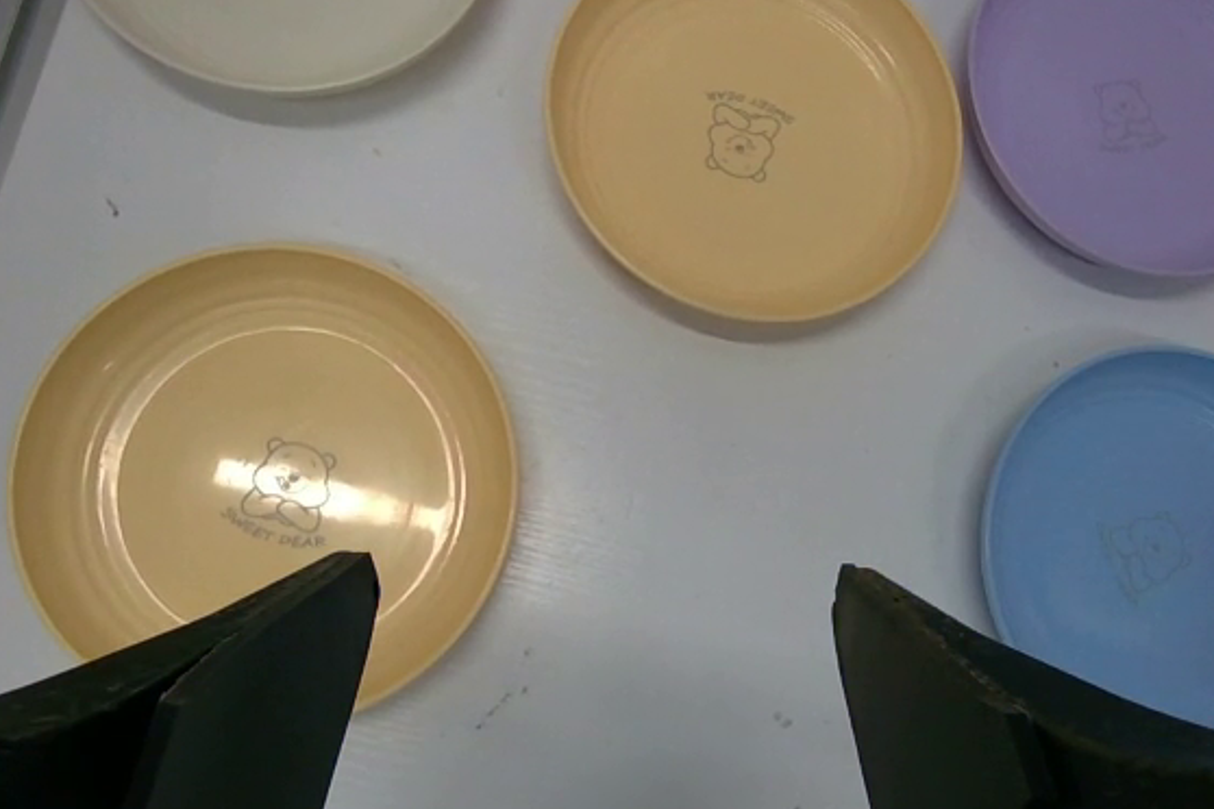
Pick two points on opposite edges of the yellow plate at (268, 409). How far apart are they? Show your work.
True size ≈ 19.7 cm
Edges: (21, 421), (514, 508)
Size in the image = sqrt((514 - 21)^2 + (508 - 421)^2) = 501 px
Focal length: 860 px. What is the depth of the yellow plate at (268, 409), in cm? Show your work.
Distance from the camera = focal length * true size / size in the image = 860 * 19.7 / 501 = 33.8 cm
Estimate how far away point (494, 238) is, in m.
0.395
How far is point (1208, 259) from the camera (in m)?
0.435
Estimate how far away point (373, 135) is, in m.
0.394
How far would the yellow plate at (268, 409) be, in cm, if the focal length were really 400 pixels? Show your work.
Distance from the camera = focal length * true size / size in the image = 400 * 19.7 / 501 = 15.7 cm
